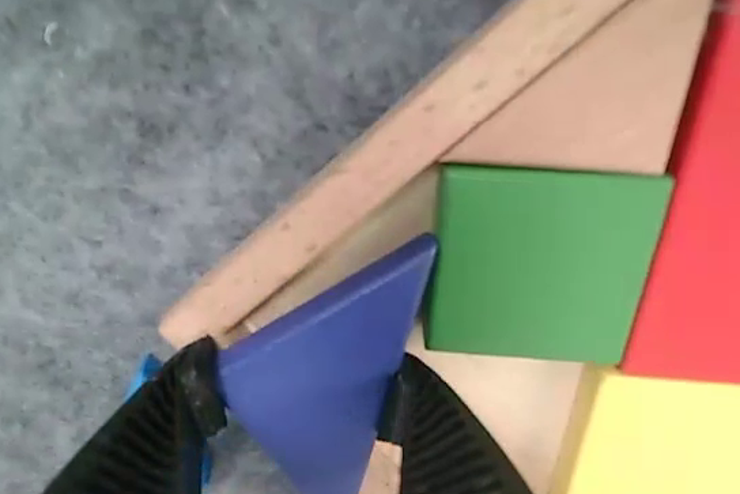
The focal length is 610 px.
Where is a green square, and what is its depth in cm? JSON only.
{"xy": [540, 260], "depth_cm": 10.9}
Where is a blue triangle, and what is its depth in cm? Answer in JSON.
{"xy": [312, 384], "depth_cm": 11.5}
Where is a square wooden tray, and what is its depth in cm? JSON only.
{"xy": [425, 139], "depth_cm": 10.1}
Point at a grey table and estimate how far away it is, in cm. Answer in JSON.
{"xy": [44, 124], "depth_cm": 11.3}
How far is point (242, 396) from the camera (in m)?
0.114
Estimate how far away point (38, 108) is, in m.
0.112
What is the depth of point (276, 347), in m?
0.109
